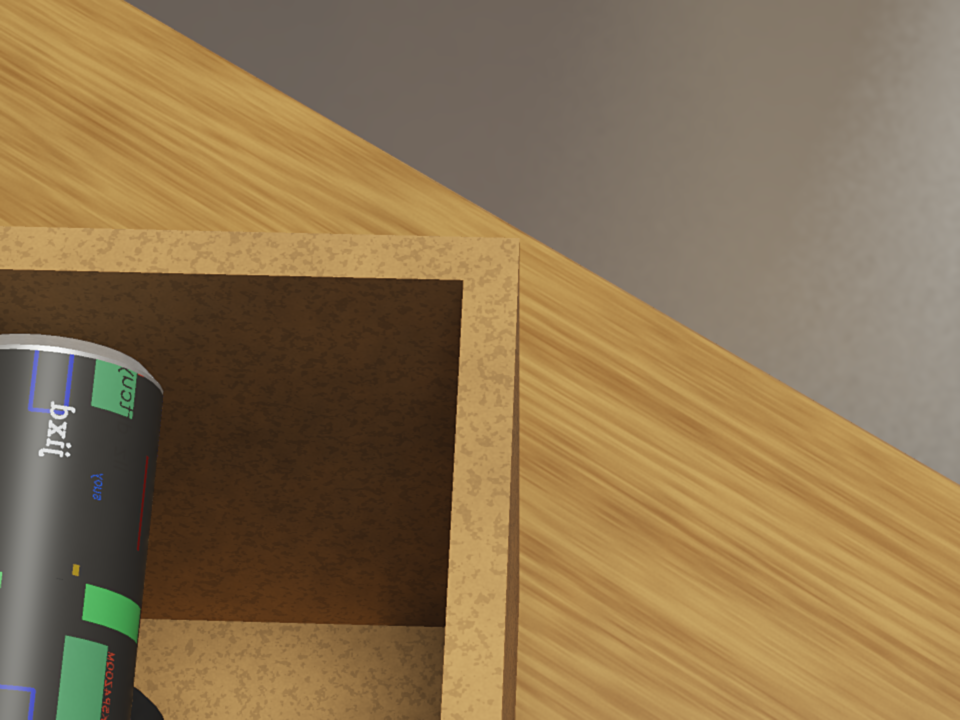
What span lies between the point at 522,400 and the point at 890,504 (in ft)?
0.38

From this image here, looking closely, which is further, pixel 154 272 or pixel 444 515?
pixel 444 515

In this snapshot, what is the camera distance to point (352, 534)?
0.72 meters

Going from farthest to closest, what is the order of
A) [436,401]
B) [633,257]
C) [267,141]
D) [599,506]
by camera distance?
[633,257] > [267,141] > [599,506] > [436,401]

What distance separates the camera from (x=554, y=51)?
1739mm

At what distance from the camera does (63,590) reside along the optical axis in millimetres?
573

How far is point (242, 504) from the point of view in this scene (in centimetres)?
70.5

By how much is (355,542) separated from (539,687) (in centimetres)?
7.2

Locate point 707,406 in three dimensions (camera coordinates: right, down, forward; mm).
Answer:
(69, 14, 802)

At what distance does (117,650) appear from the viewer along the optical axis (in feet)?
1.91

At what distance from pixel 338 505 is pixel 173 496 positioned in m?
0.04

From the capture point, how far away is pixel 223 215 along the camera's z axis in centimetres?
84.6

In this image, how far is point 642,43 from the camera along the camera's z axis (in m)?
1.74

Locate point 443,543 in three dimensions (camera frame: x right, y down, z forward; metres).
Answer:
(-0.010, 0.050, 0.718)

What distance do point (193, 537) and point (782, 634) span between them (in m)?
0.17

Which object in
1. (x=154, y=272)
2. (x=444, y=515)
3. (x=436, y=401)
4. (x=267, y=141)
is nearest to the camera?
(x=154, y=272)

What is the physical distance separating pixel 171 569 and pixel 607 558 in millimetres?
128

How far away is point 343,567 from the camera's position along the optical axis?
731 millimetres

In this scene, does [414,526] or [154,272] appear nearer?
[154,272]

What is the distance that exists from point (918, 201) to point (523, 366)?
89.8 cm

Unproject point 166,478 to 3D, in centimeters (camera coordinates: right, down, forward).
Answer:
(-8.2, 3.1, 69.6)

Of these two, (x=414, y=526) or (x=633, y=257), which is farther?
(x=633, y=257)

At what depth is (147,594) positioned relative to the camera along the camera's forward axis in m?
0.75
